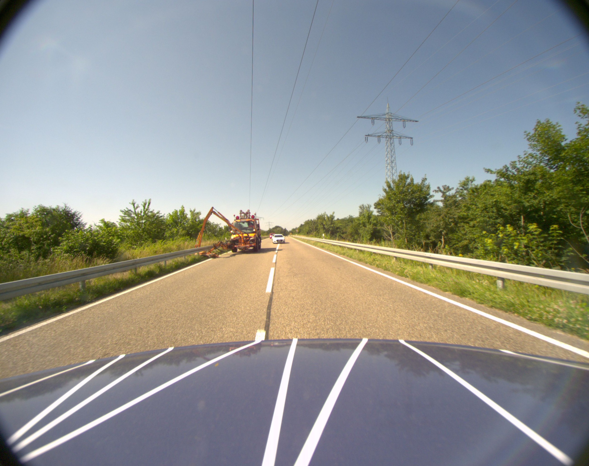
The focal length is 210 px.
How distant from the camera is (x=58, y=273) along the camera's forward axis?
8.37 metres

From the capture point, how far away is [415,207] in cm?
2176

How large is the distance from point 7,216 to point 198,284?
752 inches

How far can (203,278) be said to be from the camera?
26.2ft

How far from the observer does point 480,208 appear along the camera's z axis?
9.55 m

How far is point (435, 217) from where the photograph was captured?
1517 centimetres

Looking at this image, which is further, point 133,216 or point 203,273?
point 133,216

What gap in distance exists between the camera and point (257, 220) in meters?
19.9

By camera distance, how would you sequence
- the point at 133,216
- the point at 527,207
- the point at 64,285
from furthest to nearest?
the point at 133,216
the point at 527,207
the point at 64,285

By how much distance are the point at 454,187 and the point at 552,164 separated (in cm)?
666

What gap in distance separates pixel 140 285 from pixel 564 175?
628 inches

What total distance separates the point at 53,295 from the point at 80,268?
6394mm

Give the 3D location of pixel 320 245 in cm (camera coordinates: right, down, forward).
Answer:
(254, 98, 2071)

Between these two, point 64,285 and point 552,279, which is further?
point 552,279

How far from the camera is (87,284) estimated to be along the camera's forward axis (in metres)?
5.53

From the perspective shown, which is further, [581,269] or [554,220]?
[581,269]

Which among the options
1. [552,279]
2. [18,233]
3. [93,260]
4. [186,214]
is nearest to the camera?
[552,279]

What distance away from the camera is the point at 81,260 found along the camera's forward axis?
993 cm

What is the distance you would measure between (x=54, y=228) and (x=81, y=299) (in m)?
17.6

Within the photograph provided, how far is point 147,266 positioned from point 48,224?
15852 mm

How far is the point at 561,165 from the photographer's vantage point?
8.19m

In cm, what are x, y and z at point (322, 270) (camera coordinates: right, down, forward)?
(114, 149, 872)

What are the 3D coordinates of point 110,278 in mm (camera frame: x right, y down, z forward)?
(-5646, 1327, 6314)
